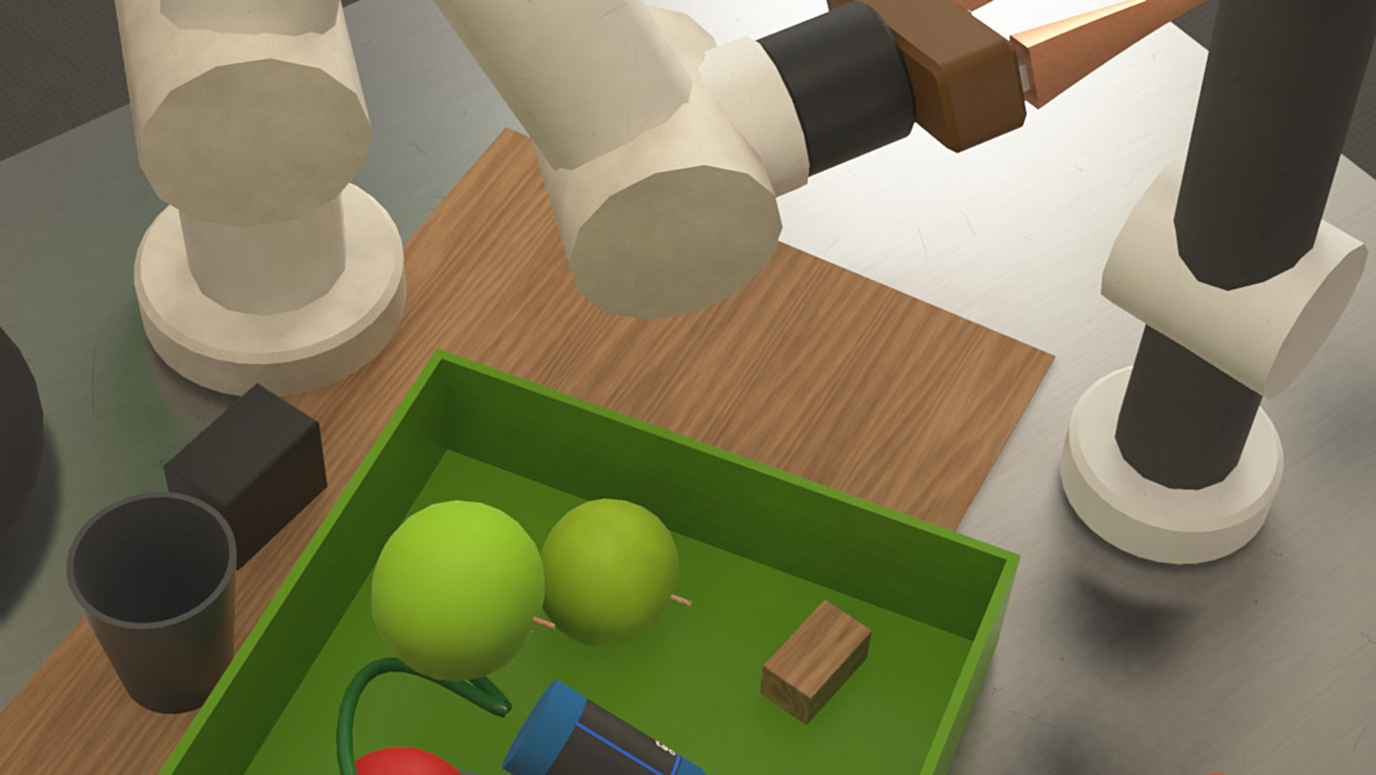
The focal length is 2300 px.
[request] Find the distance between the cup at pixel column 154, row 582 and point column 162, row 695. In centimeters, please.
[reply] 5.6 cm.
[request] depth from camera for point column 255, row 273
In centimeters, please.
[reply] 116.0 cm.
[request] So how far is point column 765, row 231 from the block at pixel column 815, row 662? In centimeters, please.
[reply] 21.4 cm.
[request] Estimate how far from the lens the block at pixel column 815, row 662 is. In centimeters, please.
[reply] 107.3 cm.
